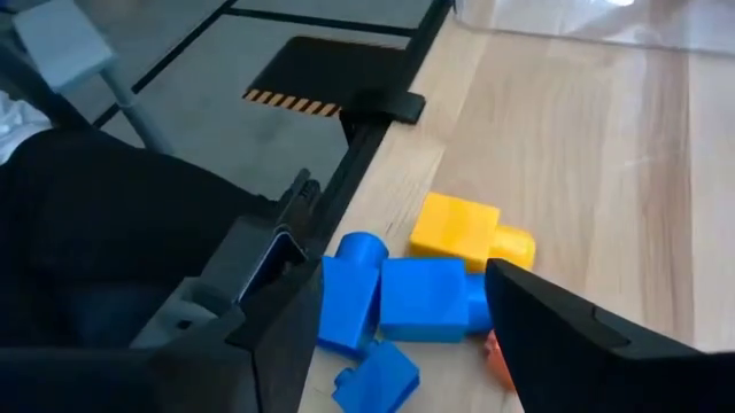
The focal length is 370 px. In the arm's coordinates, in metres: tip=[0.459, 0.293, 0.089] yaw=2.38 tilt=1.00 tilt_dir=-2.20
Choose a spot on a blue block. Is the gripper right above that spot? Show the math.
Blue block: pixel (423, 298)
Spot straight below the gripper: (424, 338)
Gap right in the picture ≈ 0.002 m
Gap up in the picture ≈ 0.016 m
Picture right, in the arm's axes = (cos(yaw), sin(yaw)) = (cos(2.38), sin(2.38)) = (-0.724, 0.690)
Picture up, in the arm's axes = (-sin(yaw), cos(yaw)) = (-0.690, -0.724)
Move = gap right × picture right + gap up × picture up = 0.002 × (-0.724, 0.690) + 0.016 × (-0.690, -0.724) = (-0.012, -0.010) m
Goal = tip + move = (0.459, 0.293) + (-0.012, -0.010) = (0.447, 0.283) m
Distance to move = √((-0.012)² + (-0.010)²) = 0.016 m
Lined up (within 0.02 m)? 0.016 < 0.02, so yes
